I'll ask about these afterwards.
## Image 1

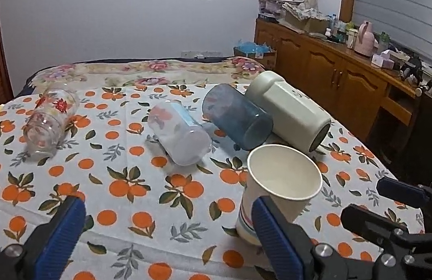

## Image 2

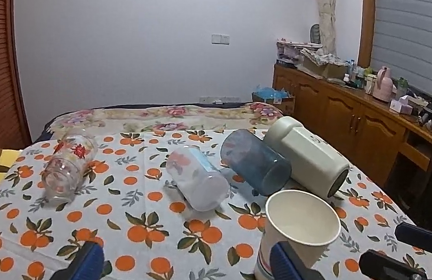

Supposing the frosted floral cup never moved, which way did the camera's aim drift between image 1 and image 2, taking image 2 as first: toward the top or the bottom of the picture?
the bottom
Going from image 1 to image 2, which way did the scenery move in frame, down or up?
down
